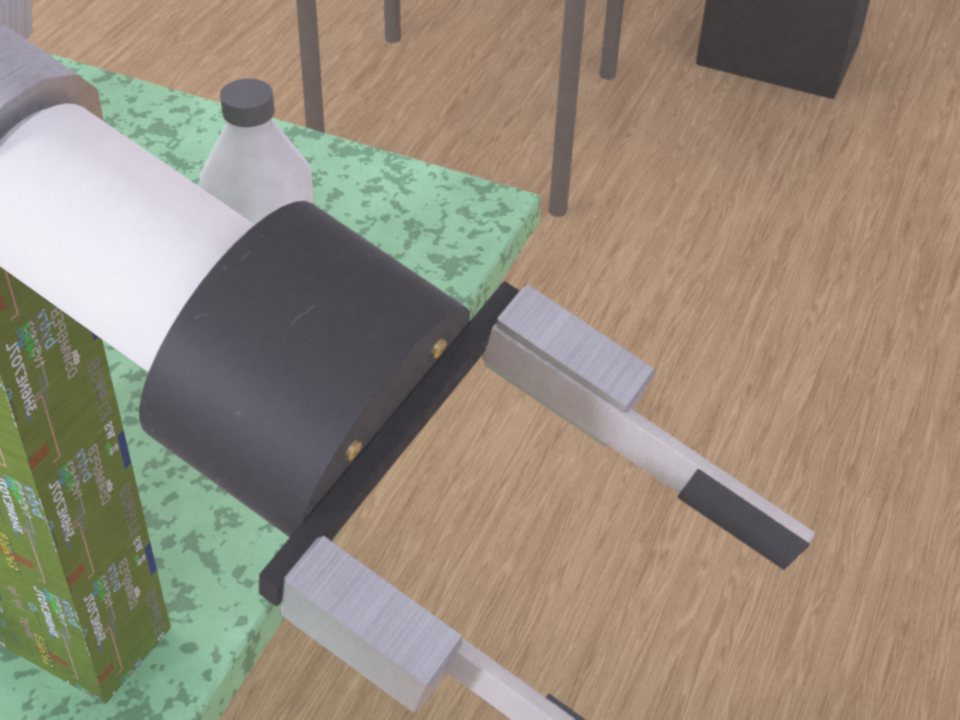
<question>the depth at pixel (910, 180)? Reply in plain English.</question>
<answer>Around 2.12 metres.</answer>
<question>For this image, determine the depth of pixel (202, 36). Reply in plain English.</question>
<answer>The depth is 2.36 metres.</answer>
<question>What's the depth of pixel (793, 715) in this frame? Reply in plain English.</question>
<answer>It's about 1.45 metres away.</answer>
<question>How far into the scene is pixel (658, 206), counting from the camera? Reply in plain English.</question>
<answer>Somewhere near 2.06 metres.</answer>
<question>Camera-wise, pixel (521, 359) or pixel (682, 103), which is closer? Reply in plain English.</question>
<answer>Pretty sure it's pixel (521, 359).</answer>
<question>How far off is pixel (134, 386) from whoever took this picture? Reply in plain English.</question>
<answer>0.88 metres or so.</answer>
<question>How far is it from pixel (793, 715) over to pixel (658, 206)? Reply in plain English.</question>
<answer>My estimate is 0.86 metres.</answer>
